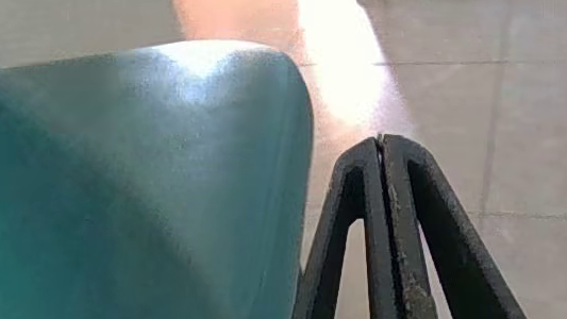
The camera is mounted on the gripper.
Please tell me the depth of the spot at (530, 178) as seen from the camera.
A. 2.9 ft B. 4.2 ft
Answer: B.
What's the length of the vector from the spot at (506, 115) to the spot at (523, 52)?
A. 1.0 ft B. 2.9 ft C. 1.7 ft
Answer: A.
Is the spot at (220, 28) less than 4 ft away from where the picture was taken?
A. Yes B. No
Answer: B.
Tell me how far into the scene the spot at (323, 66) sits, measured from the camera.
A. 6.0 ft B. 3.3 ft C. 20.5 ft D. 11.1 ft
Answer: A.
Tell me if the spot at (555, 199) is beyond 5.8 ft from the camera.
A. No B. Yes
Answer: A.
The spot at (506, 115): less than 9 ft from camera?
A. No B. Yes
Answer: B.
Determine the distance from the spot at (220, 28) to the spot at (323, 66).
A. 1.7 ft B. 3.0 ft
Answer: A.
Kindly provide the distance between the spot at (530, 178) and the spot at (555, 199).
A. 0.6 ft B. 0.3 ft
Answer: B.
